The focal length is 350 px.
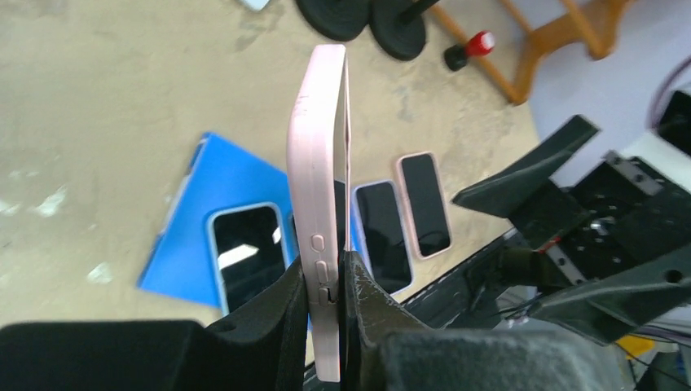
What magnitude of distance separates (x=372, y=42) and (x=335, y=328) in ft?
1.516

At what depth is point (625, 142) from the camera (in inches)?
25.88

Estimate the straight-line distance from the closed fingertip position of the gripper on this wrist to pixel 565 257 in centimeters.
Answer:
22.0

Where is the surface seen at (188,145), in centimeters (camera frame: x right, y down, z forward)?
(-16.4, -5.4, 35.3)

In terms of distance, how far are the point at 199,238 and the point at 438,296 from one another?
350mm

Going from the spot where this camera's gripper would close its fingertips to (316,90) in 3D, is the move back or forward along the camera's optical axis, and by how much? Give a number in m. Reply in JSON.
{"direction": "back", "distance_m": 0.051}

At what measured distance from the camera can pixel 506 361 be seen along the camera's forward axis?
0.031m

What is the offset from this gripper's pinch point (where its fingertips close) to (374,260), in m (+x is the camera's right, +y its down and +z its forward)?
(0.038, 0.054, 0.304)

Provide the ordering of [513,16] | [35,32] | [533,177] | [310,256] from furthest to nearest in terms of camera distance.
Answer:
[513,16] → [35,32] → [533,177] → [310,256]

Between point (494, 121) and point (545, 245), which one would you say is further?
point (494, 121)

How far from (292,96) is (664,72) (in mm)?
625

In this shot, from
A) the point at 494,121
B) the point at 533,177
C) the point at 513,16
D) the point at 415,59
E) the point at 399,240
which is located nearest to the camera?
the point at 533,177

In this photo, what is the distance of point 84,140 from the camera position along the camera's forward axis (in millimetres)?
305

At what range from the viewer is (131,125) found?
1.072ft

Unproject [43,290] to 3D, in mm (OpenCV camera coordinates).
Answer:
(-249, 74, 281)

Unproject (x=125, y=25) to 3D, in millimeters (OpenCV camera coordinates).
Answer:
(-215, -166, 332)

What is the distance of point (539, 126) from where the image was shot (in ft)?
2.531

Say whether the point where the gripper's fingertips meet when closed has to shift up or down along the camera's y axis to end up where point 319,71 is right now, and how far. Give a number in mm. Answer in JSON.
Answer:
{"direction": "up", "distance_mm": 64}

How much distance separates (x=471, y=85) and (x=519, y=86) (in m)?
0.127

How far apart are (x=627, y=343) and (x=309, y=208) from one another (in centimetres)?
96.5

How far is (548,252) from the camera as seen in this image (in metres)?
0.285

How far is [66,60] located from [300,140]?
0.340m

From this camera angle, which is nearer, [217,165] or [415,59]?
[217,165]

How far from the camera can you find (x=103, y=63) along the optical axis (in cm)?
31.8

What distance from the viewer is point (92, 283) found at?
29.9 centimetres

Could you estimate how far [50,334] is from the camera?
33 mm

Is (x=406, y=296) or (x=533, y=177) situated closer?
(x=533, y=177)
